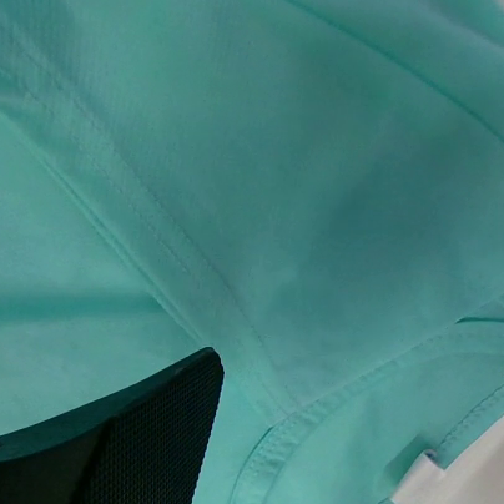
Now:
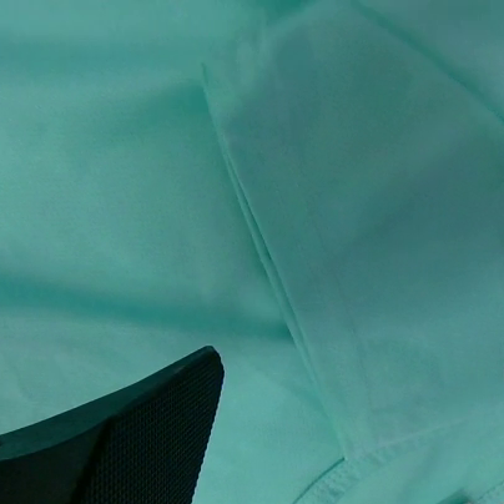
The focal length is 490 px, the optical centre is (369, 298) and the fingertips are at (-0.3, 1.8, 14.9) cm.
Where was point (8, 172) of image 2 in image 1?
out of view
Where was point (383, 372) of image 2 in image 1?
[275, 323]
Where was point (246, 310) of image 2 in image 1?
[102, 286]
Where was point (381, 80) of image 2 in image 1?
out of view
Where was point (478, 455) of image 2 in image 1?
[424, 396]
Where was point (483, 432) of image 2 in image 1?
[421, 369]
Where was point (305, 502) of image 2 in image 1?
[245, 478]
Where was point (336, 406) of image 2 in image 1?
[234, 368]
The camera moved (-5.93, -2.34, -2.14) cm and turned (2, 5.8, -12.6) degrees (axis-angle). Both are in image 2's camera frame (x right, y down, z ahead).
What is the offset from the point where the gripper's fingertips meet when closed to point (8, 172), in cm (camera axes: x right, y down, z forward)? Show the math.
In image 1: out of view, so can't triangulate
Depth by eye ≈ 14.4 cm
Right of the camera ≈ -10.8 cm
Down from the camera ≈ -3.8 cm
Offset = (right, down, depth) − fingertips = (-10.8, -3.8, 14.4) − (-0.3, 1.8, 14.9) = (-10.5, -5.6, -0.5) cm
Would the fingertips close on that exact spot? no
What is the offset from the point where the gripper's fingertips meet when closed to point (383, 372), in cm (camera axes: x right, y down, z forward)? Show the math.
In image 1: (275, 323)
Lens distortion: small
Corrected for the turn = (275, 323) rotated by (-2, -5.8, 12.6) degrees = (217, 314)
Parallax in x = 217 − 383 = -166 px
Pixels from centre = 217 − 369 = -152 px
Depth = (focal length × move right − pixels from centre × move ahead) ÷ parallax = (490 × (-5.93) − (-152) × (-2.14)) ÷ (-166) = (-2905.7 − 325.28) ÷ (-166) = -3230.98 ÷ (-166) = 19.5 cm
Right of the camera = (x − centre x) × depth ÷ focal length = (383 − 369) × 19.5 ÷ 490 = 0.6 cm
Down from the camera = (y − centre y) × depth ÷ focal length = (372 − 298) × 19.5 ÷ 490 = 2.9 cm
Offset = (right, down, depth) − fingertips = (0.6, 2.9, 19.5) − (-0.3, 1.8, 14.9) = (0.9, 1.1, 4.6) cm
Would the fingertips close on that exact spot? no
